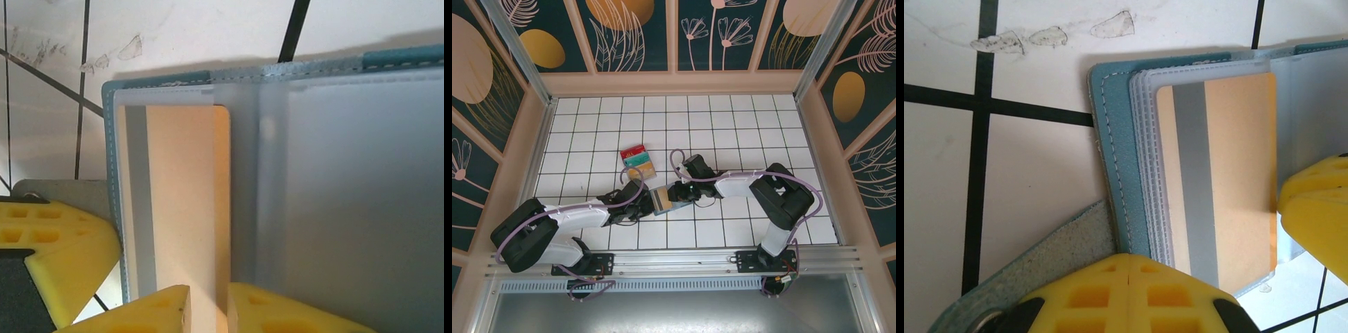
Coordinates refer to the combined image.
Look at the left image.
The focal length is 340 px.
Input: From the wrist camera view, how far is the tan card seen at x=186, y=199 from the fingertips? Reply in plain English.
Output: Something like 0.029 m.
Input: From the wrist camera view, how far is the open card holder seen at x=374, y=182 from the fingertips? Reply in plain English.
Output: Something like 0.053 m.
